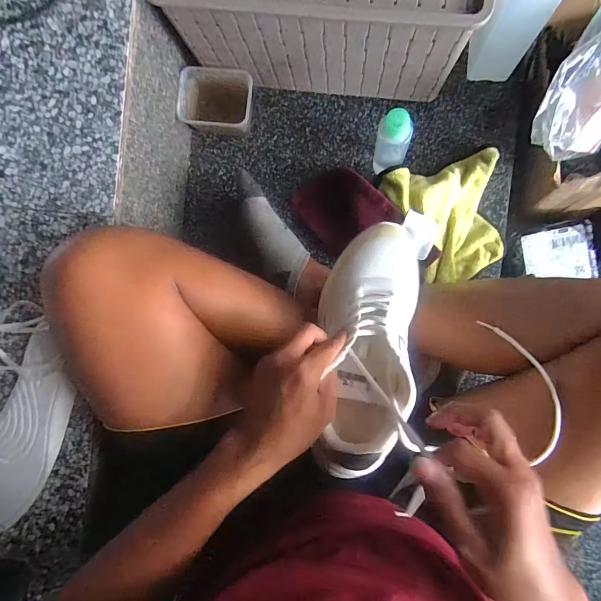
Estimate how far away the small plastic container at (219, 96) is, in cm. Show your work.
Edges: (176, 101), (252, 101)
Real span ≈ 11.4 cm
Apparent span = 252 − 176 = 76 px
Focal length ≈ 390 px
Distance = focal length × real span ÷ apparent span = 390 × 11.4 ÷ 76 = 58.5 cm
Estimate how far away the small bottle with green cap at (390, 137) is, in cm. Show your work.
Edges: (396, 107), (385, 171)
Real span ≈ 8.9 cm
Apparent span = √((396 − 385)² + (171 − 107)²) = 65 px
Distance = focal length × real span ÷ apparent span = 390 × 8.9 ÷ 65 = 53.4 cm
